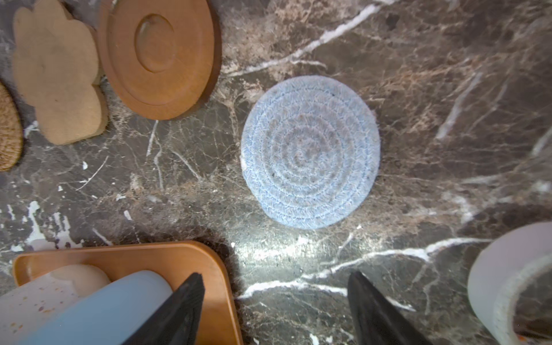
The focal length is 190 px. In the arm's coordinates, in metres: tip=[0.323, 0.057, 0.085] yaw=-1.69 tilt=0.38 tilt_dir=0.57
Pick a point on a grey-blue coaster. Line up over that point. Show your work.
Grey-blue coaster: pixel (310, 152)
Going straight down, the gripper lands at: (292, 223)
Offset right in the picture ≈ 0.013 m
Offset up in the picture ≈ 0.055 m
Picture right, in the arm's axes = (cos(yaw), sin(yaw)) = (cos(-1.69), sin(-1.69)) = (-0.119, -0.993)
Picture up, in the arm's axes = (-sin(yaw), cos(yaw)) = (0.993, -0.119)
Move = offset right × picture right + offset up × picture up = 0.013 × (-0.119, -0.993) + 0.055 × (0.993, -0.119) = (0.053, -0.019) m
Goal = tip + move = (0.323, 0.057) + (0.053, -0.019) = (0.376, 0.038) m
Distance to move = √(0.053² + (-0.019)²) = 0.056 m
Lined up before the move (within 0.02 m)? 0.056 ≥ 0.02, so no
